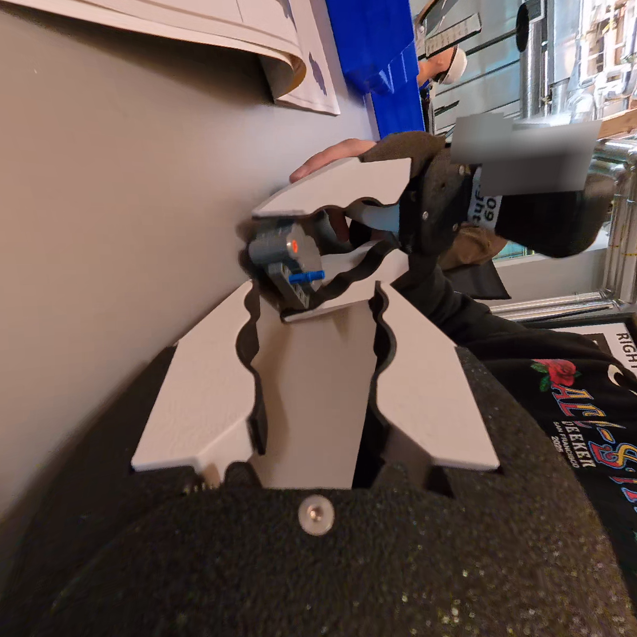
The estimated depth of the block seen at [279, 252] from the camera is 14.6 centimeters.
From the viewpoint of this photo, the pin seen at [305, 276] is 15.5 centimeters away.
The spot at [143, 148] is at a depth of 11.4 centimeters.
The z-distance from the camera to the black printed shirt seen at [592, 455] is 27.9 centimeters.
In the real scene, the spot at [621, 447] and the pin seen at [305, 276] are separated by 35.1 centimeters, point to point.
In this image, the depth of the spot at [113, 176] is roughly 10.2 centimeters.
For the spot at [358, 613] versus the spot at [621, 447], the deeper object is the spot at [621, 447].
